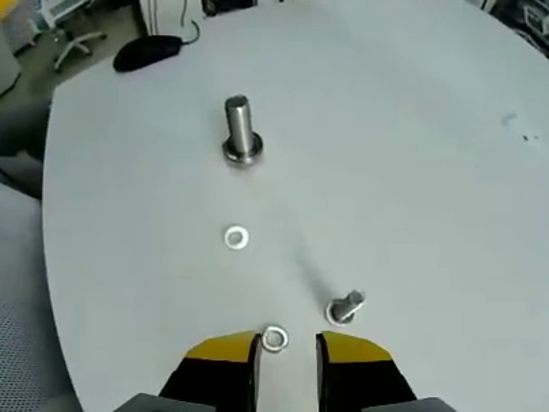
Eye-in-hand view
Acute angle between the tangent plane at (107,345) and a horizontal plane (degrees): 0
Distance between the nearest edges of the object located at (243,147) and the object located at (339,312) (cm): 13
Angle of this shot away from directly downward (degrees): 30
